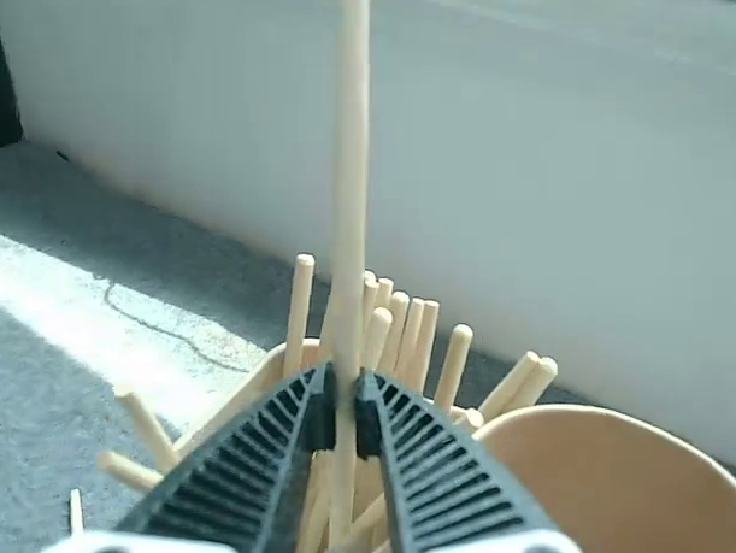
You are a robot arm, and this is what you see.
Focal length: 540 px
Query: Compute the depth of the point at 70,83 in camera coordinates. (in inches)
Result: 23.5
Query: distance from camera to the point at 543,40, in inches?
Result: 14.2
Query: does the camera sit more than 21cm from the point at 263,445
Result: no
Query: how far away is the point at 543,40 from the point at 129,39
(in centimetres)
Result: 38.8
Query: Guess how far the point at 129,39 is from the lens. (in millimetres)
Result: 525
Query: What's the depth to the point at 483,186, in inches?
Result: 17.2
